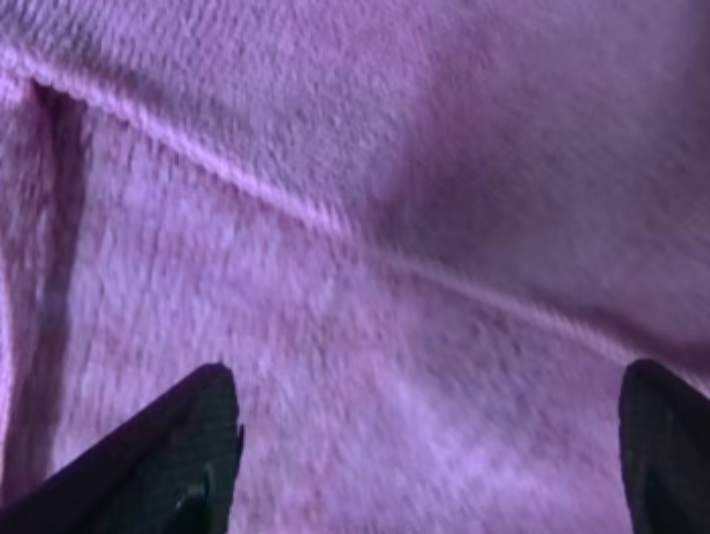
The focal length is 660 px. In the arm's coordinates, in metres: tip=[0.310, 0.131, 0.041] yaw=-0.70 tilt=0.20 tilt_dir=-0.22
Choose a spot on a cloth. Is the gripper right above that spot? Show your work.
Cloth: pixel (414, 110)
Going straight down, the gripper lands at: (379, 252)
Error right in the picture ≈ 0.008 m
Error up in the picture ≈ 0.031 m
Picture right, in the arm's axes = (cos(yaw), sin(yaw)) = (cos(-0.70), sin(-0.70)) = (0.765, -0.644)
Picture up, in the arm's axes = (-sin(yaw), cos(yaw)) = (0.644, 0.765)
Move = error right * picture right + error up * picture up = 0.008 * (0.765, -0.644) + 0.031 * (0.644, 0.765) = (0.026, 0.019) m
Target = tip + move = (0.310, 0.131) + (0.026, 0.019) = (0.336, 0.150) m
Length of the move = sqrt(0.026^2 + 0.019^2) = 0.032 m
Lined up (within 0.02 m)? 0.032 >= 0.02, so no
